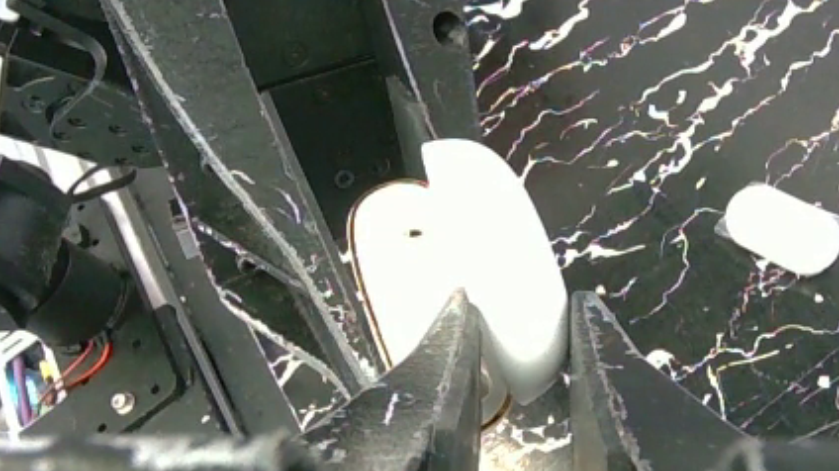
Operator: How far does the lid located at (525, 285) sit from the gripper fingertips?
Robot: 1.6 cm
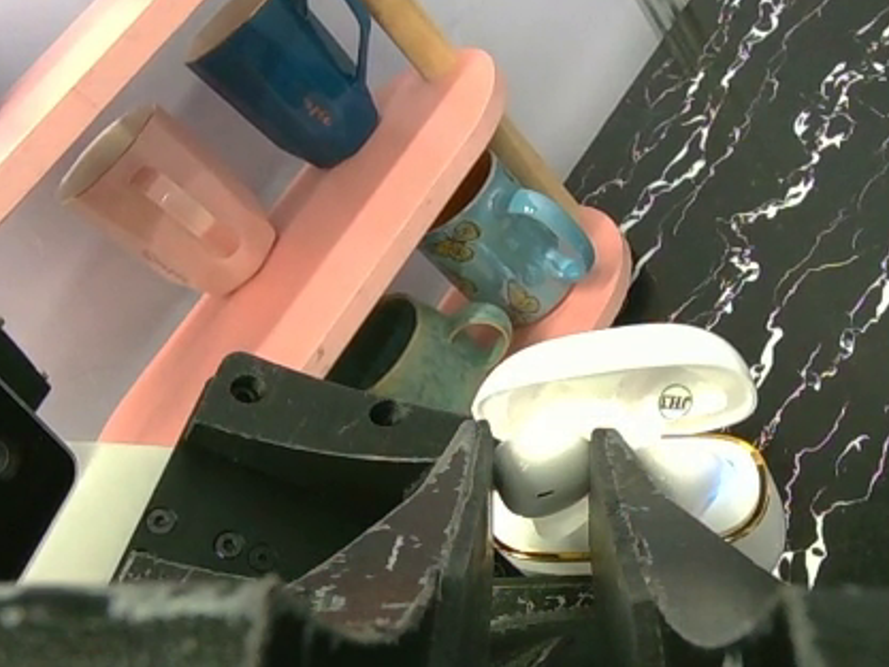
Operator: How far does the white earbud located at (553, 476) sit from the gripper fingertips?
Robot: 0.6 cm
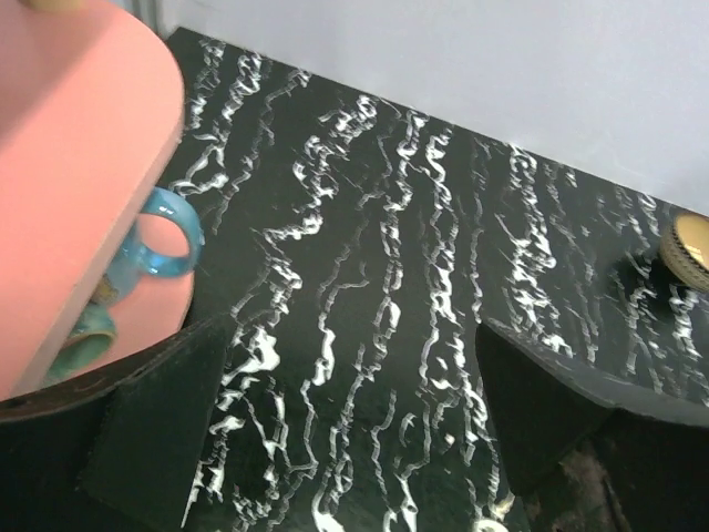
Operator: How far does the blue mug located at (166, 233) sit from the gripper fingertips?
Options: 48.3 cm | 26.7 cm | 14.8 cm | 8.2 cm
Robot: 26.7 cm
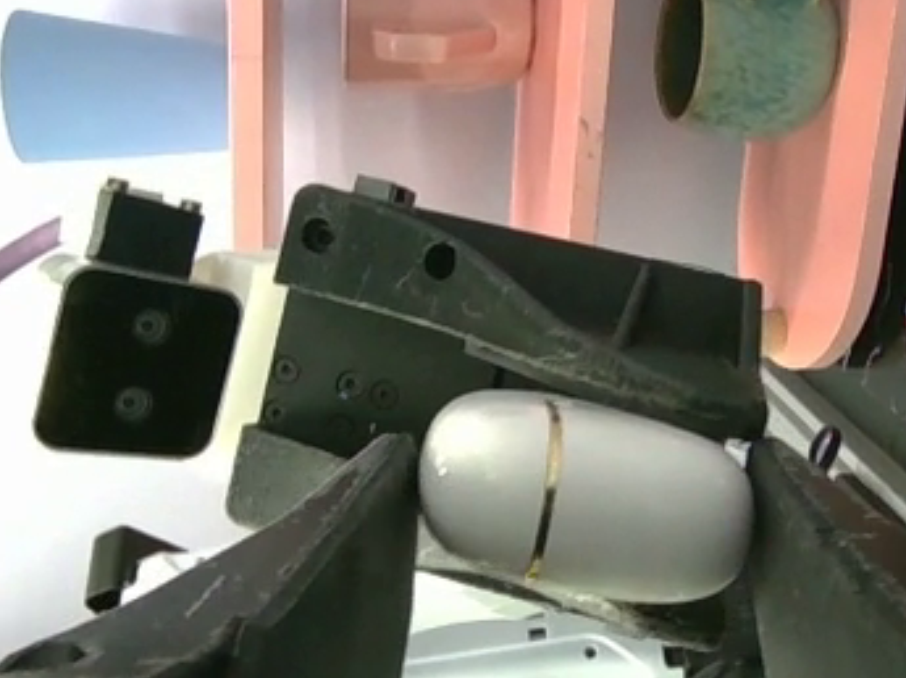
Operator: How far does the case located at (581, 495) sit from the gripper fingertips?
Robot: 2.4 cm
